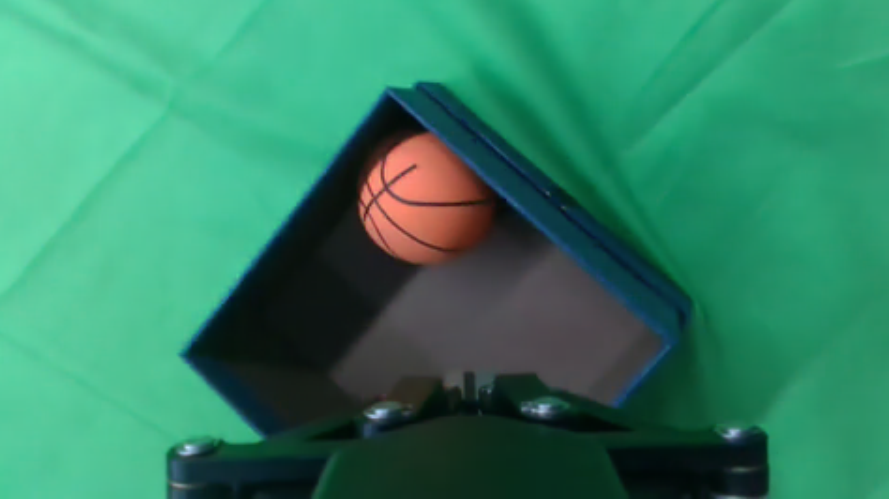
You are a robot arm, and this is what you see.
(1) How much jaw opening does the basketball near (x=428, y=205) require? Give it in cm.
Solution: 5.2cm
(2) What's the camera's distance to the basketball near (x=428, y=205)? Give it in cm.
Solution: 34.5cm
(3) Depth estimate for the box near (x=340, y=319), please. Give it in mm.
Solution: 419mm
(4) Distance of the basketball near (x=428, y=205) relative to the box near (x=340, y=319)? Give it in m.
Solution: 0.108m
